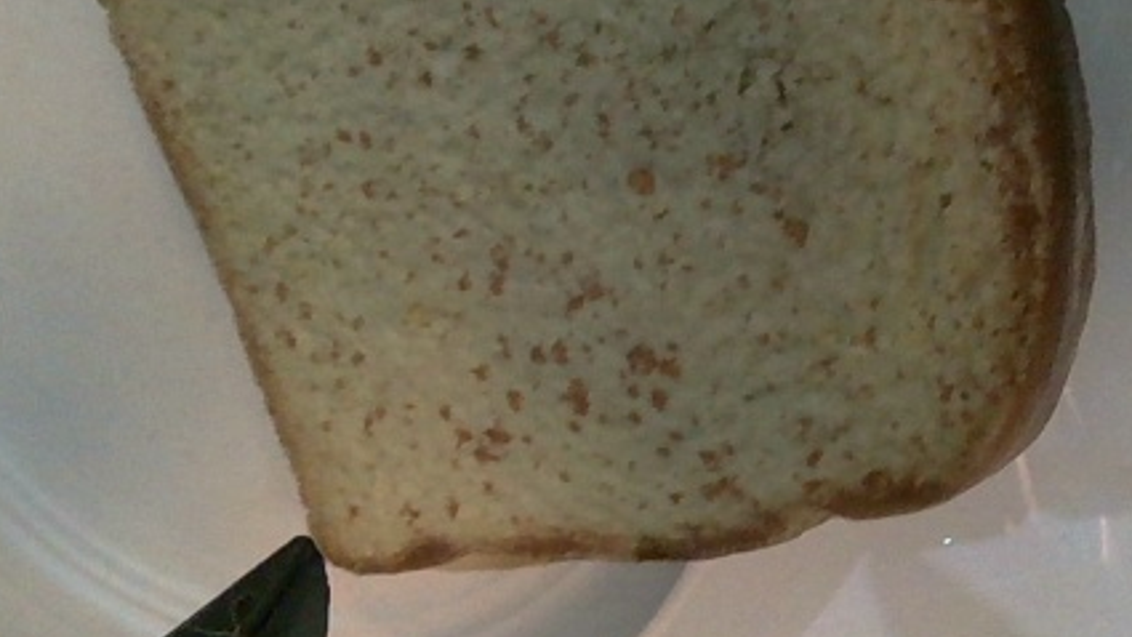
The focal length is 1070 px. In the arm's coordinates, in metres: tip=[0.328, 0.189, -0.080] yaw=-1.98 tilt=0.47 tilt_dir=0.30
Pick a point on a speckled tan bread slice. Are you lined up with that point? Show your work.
Speckled tan bread slice: pixel (624, 147)
Going straight down, the gripper lands at: (812, 497)
Offset right in the picture ≈ -0.025 m
Offset up in the picture ≈ 0.040 m
Picture right, in the arm's axes = (cos(yaw), sin(yaw)) = (cos(-1.98), sin(-1.98)) = (-0.398, -0.917)
Picture up, in the arm's axes = (-sin(yaw), cos(yaw)) = (0.917, -0.398)
Move = offset right * picture right + offset up * picture up = -0.025 * (-0.398, -0.917) + 0.040 * (0.917, -0.398) = (0.047, 0.007) m
Goal = tip + move = (0.328, 0.189) + (0.047, 0.007) = (0.375, 0.196) m
Length of the move = sqrt(0.047^2 + 0.007^2) = 0.048 m
Lined up (within 0.02 m)? 0.048 >= 0.02, so no
